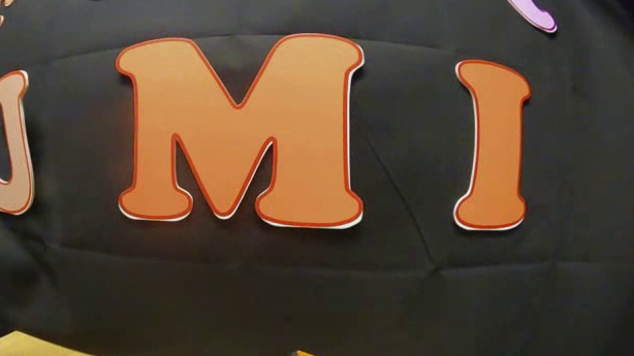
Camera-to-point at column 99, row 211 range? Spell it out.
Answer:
forty-two centimetres
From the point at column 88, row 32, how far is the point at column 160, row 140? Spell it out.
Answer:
twenty-eight centimetres
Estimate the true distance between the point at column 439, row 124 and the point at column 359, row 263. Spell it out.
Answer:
twenty-five centimetres
